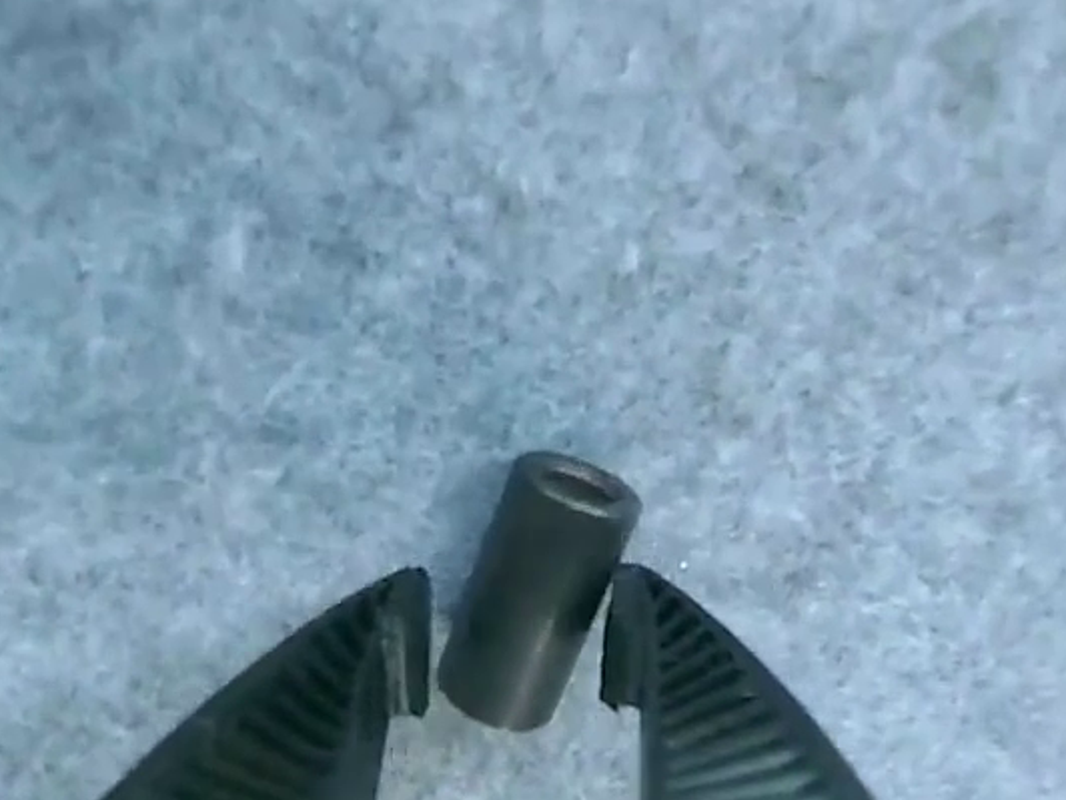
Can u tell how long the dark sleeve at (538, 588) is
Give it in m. I make the dark sleeve at (538, 588) about 0.036 meters.
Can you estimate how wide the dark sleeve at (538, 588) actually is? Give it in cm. That'd be about 1.7 centimeters.
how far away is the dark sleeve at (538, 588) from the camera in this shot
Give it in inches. Roughly 4.5 inches from the viewpoint.
